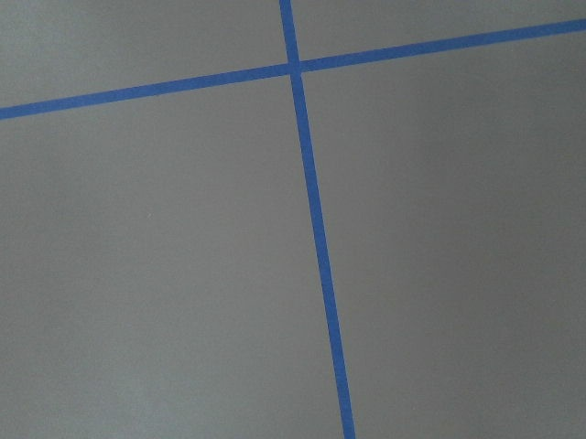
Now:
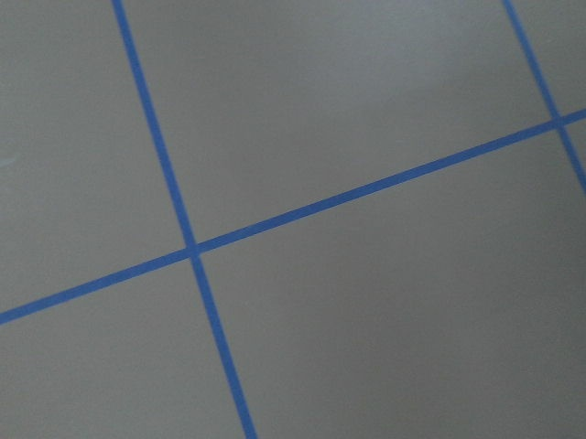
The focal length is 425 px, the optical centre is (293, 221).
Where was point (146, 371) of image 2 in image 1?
[227, 183]
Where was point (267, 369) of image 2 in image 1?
[351, 206]
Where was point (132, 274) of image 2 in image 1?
[227, 80]
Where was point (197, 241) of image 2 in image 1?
[300, 59]
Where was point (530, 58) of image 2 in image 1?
out of view
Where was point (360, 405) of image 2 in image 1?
[440, 263]
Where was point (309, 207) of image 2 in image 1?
[431, 42]
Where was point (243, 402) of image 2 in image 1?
[319, 234]
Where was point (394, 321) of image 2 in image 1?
[497, 185]
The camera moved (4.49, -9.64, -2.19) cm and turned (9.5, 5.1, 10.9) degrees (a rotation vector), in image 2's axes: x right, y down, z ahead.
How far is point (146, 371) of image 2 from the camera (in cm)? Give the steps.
In image 1: (227, 183)
Lens distortion: small
Without the rotation = (227, 183) rotated by (-9.5, -5.1, -10.9) degrees = (188, 270)
Disparity in y = 270 - 371 = -101 px
Pixels from centre = 270 - 221 = 49 px
Depth = (focal length * move down - pixels from centre * move ahead) / disparity = (425 * (-9.64) - 49 * (-2.19)) / (-101) = (-4097 - (-107.31)) / (-101) = -3989.69 / (-101) = 39.5 cm
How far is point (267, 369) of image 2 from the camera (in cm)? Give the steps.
In image 1: (351, 206)
Lens distortion: small
Without the rotation = (351, 206) rotated by (-9.5, -5.1, -10.9) degrees = (316, 269)
Disparity in y = 269 - 369 = -100 px
Pixels from centre = 269 - 221 = 48 px
Depth = (focal length * move down - pixels from centre * move ahead) / disparity = (425 * (-9.64) - 48 * (-2.19)) / (-100) = (-4097 - (-105.12)) / (-100) = -3991.88 / (-100) = 39.9 cm
